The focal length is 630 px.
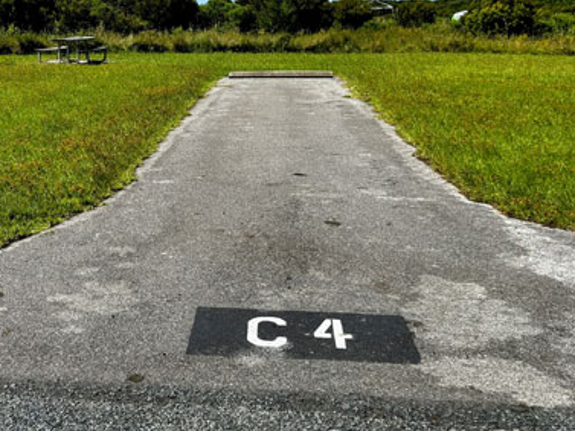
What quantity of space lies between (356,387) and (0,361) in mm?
1821

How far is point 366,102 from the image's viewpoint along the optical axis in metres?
13.6

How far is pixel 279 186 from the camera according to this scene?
6835mm

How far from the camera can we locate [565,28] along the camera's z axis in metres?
35.0

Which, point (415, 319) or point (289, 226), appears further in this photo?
point (289, 226)

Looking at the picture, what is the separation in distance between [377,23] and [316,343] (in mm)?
42702

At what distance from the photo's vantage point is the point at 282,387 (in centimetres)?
311

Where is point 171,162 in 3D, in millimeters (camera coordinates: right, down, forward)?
(-1487, -685, 7915)

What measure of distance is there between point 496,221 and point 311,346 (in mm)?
2974

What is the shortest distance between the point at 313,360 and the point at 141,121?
7999 mm

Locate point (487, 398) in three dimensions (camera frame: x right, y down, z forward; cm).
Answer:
(92, 84, 310)

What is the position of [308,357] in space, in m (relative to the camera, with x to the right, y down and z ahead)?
(0.11, 0.74, 3.40)

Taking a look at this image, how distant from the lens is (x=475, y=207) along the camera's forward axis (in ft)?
20.5

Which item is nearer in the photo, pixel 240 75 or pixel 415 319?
pixel 415 319

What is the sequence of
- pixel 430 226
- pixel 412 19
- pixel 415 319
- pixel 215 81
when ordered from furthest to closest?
pixel 412 19
pixel 215 81
pixel 430 226
pixel 415 319

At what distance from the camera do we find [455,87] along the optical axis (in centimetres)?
1563

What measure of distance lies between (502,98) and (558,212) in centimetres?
841

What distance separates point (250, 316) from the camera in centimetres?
385

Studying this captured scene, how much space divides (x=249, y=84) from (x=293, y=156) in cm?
929

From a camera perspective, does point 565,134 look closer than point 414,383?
No

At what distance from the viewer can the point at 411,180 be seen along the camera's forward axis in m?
7.24

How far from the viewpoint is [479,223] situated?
579 cm

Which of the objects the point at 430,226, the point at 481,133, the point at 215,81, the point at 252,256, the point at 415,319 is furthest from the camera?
the point at 215,81
